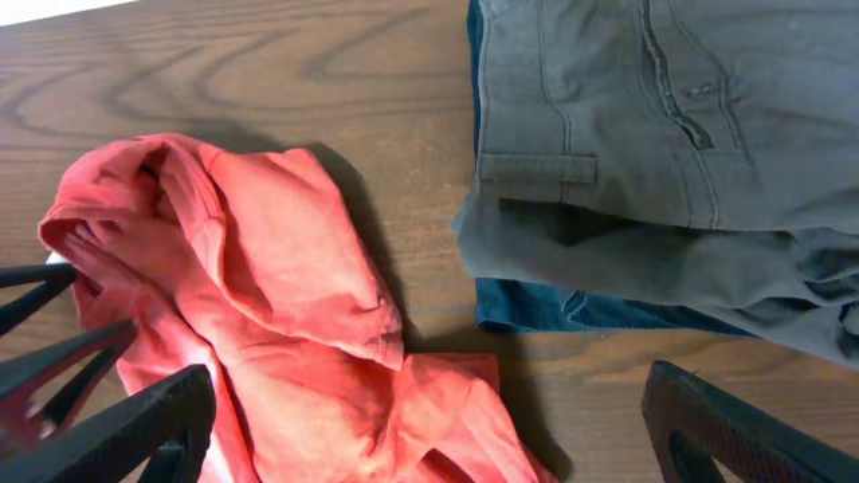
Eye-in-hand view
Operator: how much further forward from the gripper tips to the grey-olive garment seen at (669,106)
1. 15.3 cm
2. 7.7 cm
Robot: 1
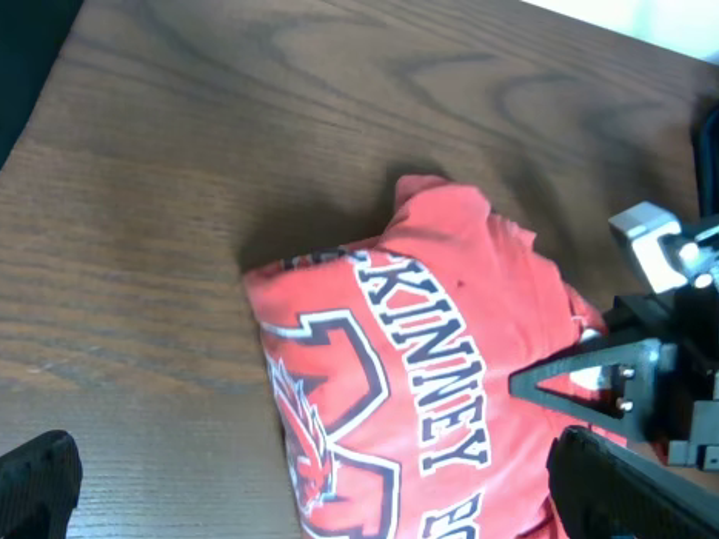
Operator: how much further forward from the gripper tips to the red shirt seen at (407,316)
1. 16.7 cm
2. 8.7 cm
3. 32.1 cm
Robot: 1
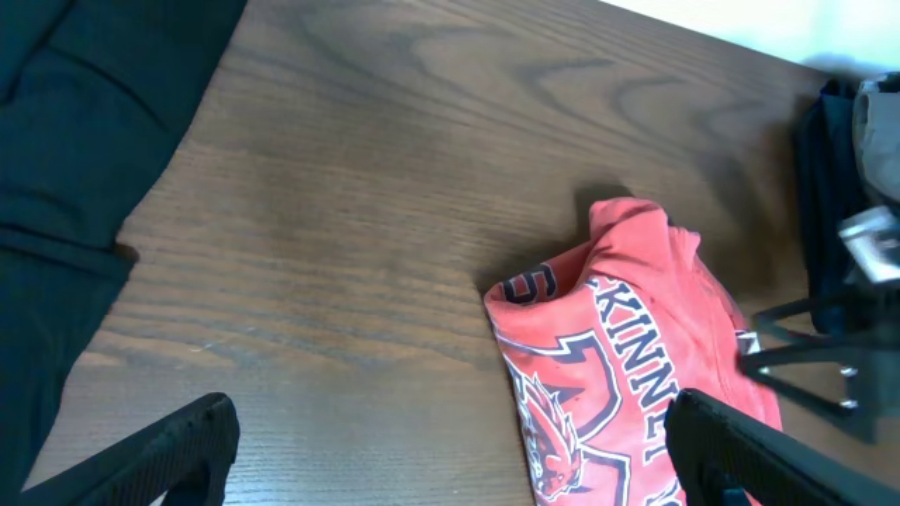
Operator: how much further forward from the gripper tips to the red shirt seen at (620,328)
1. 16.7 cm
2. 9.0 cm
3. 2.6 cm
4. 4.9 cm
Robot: 1
